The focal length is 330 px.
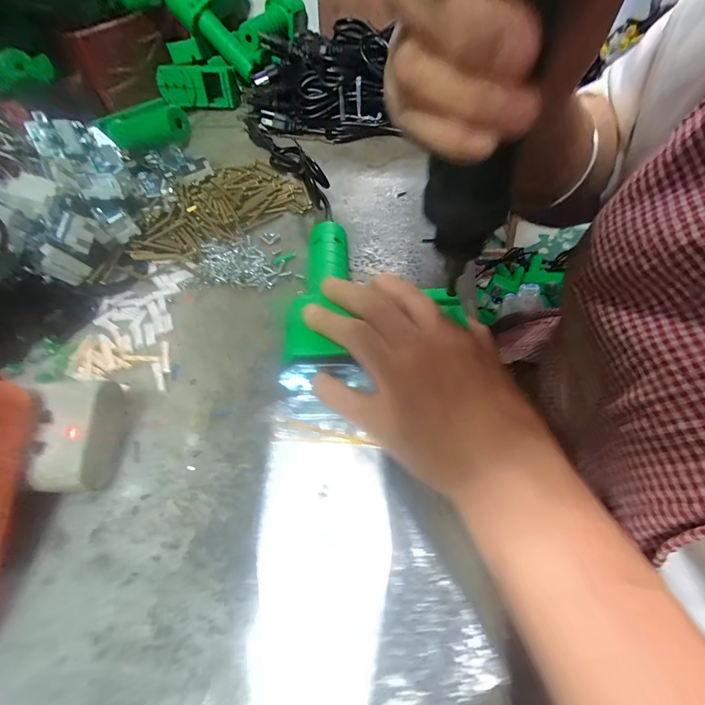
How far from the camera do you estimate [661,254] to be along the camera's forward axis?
15.3 centimetres

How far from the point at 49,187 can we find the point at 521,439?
16.09 inches

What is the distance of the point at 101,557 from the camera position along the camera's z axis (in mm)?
176

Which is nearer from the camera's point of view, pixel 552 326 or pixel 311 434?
pixel 311 434

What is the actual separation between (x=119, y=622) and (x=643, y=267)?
307 millimetres

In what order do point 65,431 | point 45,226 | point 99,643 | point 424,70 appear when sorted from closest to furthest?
point 424,70, point 99,643, point 65,431, point 45,226

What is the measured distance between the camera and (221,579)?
169 millimetres

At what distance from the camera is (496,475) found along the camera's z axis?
14.8 cm

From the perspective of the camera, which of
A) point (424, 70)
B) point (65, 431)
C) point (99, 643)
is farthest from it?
point (65, 431)

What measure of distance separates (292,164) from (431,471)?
39.6cm

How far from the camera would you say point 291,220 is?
361 millimetres

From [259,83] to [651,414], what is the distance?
2.087 ft

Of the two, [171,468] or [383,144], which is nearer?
[171,468]

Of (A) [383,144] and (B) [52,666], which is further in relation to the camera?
(A) [383,144]

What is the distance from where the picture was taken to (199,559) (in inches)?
6.88

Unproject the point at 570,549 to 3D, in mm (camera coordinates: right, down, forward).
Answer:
(86, 77, 130)

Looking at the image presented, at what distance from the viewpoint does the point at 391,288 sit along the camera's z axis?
0.637 ft

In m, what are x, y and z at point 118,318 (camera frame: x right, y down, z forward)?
(-0.198, -0.029, 0.279)

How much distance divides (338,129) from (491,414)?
482 mm

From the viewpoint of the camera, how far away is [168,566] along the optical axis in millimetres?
173

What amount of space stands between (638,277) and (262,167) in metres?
0.415

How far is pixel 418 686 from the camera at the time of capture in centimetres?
13.0

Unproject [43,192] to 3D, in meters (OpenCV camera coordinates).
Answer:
(-0.261, -0.135, 0.279)
